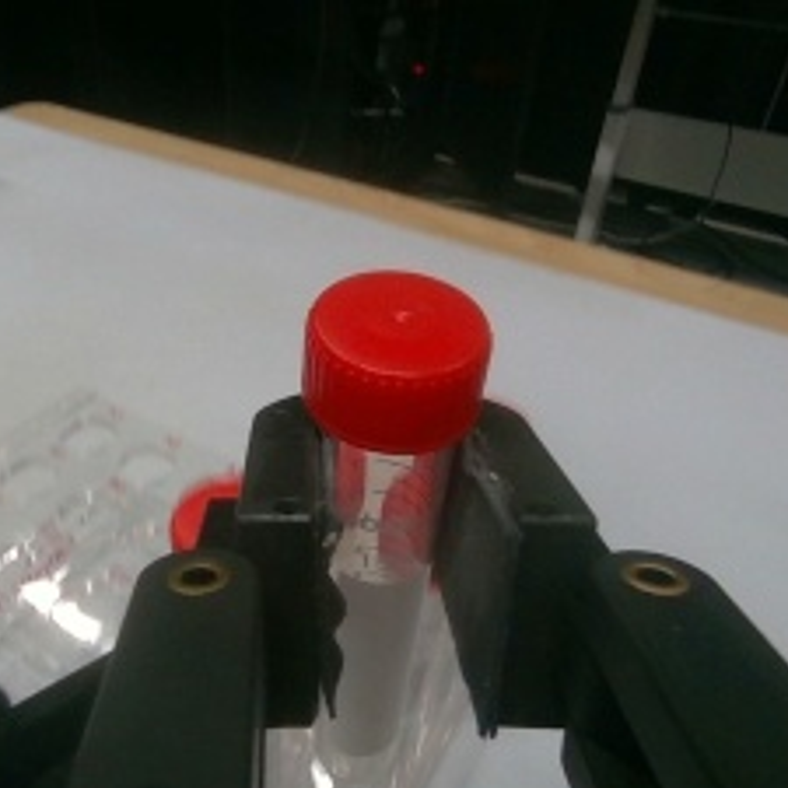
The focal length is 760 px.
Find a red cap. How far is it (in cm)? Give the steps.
Location: (397, 341)
Edges: (306, 345), (482, 378)
Span in the image = √((482 − 306)² + (378 − 345)²) = 179 px
Actual span ≈ 1.9 cm
Depth = focal length × actual span / span in the image = 760 × 1.9 / 179 = 8.1 cm
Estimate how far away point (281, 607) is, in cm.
7.5
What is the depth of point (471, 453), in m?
0.085
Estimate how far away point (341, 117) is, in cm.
174.0
